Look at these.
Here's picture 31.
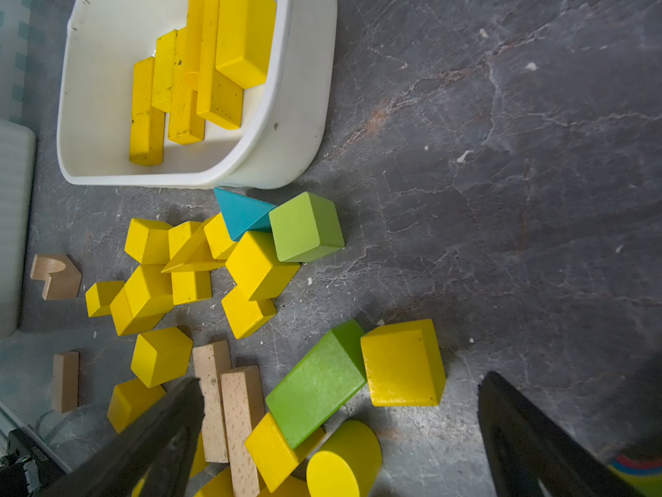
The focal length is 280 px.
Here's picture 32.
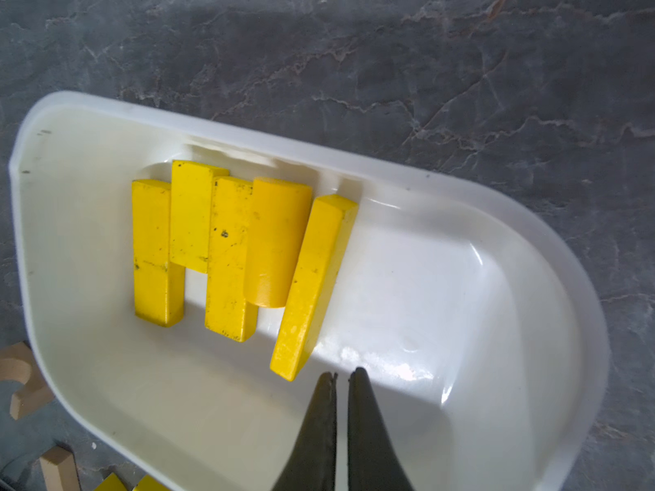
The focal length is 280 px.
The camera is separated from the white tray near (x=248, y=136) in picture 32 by 9.0 cm.
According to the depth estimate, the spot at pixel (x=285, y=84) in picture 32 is 15.0 cm from the camera.
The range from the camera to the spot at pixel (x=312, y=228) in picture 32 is 12.7 cm.
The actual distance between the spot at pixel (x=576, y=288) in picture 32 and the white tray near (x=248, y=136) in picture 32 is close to 10.1 cm.
